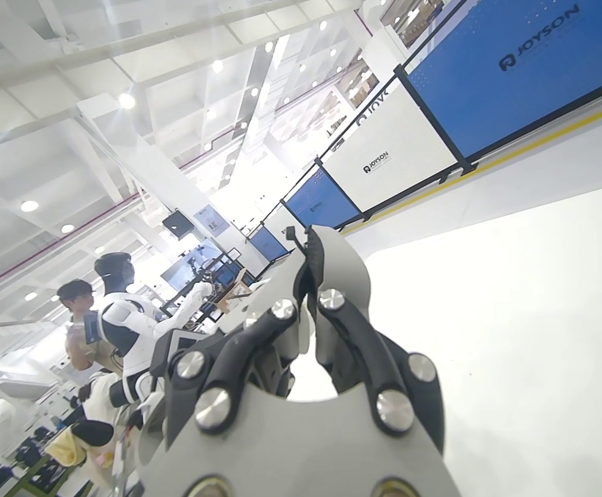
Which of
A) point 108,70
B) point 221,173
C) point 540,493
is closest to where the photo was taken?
point 540,493

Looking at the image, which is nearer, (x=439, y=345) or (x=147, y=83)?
(x=439, y=345)

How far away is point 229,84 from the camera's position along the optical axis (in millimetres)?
4897

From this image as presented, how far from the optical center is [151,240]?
211.71 inches

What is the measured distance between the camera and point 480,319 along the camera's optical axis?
0.299 m

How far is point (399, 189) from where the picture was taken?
101.34 inches

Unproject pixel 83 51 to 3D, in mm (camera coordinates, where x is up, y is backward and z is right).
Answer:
(2585, -3196, -2850)

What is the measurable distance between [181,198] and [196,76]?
7.427ft

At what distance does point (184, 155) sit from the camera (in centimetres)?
554.9

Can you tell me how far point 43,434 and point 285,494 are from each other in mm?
4919

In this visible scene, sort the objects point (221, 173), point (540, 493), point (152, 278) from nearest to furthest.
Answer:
point (540, 493)
point (152, 278)
point (221, 173)

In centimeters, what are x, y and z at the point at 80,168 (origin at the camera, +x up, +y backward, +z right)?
(138.1, -421.0, -378.1)

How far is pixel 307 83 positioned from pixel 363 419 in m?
7.167

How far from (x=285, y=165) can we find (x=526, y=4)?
5.252 meters

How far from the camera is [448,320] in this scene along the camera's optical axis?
336 mm

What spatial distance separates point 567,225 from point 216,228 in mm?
4658

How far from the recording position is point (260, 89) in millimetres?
5506

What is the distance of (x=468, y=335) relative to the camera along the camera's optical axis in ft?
0.970

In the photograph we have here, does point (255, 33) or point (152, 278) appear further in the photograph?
point (152, 278)

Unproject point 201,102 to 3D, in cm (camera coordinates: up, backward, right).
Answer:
(290.9, -478.8, -196.1)

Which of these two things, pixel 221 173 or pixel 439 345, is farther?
pixel 221 173

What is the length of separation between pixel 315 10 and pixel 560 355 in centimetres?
655.8

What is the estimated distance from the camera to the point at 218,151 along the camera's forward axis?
604.1 centimetres
